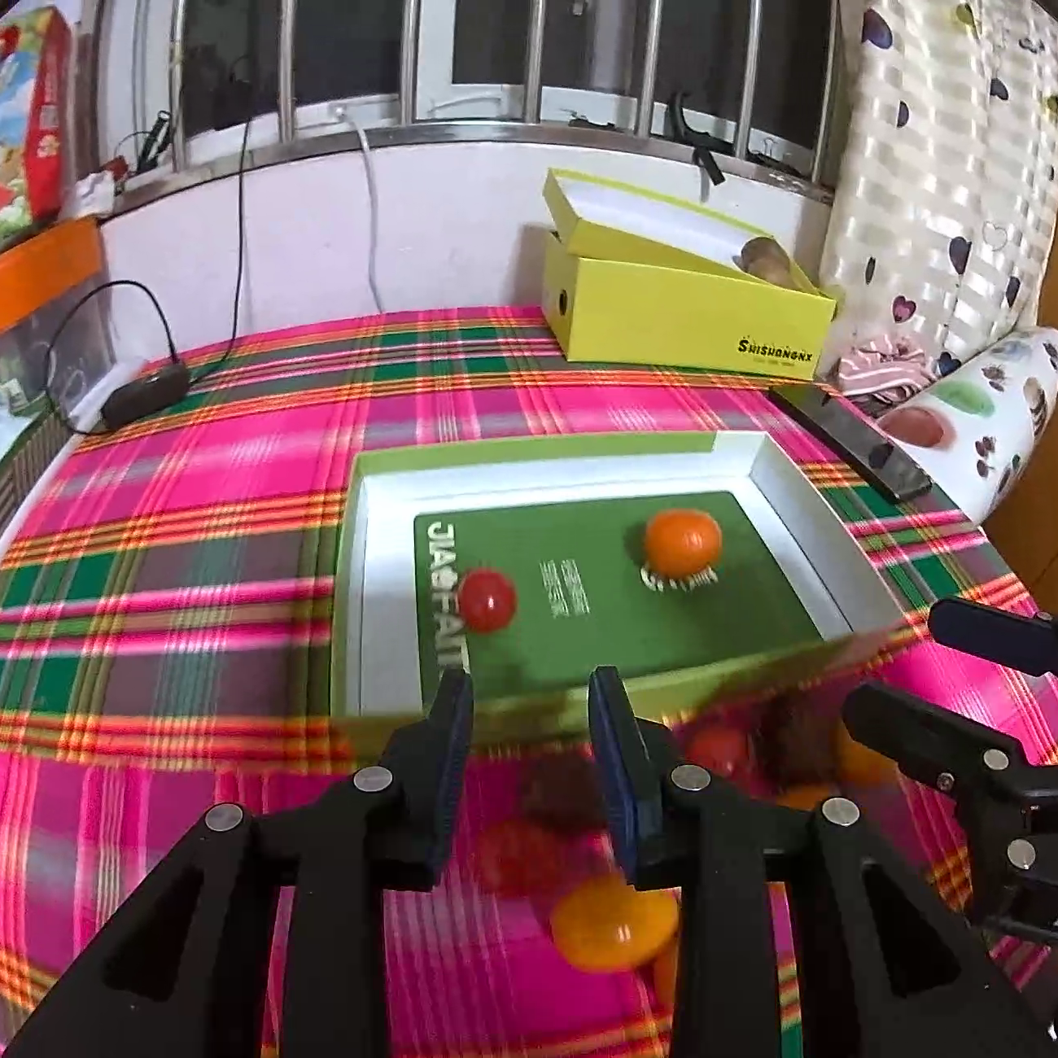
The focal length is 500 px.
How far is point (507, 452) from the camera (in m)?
0.26
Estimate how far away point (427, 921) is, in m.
0.13
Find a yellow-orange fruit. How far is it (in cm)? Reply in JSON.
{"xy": [614, 929], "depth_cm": 11.1}
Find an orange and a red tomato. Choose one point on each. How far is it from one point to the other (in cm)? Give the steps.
Orange: at (682, 539), depth: about 22.1 cm
Red tomato: at (487, 599), depth: about 20.1 cm
Gap in the image plane: about 9.0 cm
Depth gap = 22.1 - 20.1 = 2.0 cm
Distance = sqrt(gap in the image plane^2 + depth gap^2) = sqrt(9.0^2 + 2.0^2) = 9.2 cm
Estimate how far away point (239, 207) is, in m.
0.40
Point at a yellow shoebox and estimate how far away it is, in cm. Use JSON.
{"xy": [684, 319], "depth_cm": 39.7}
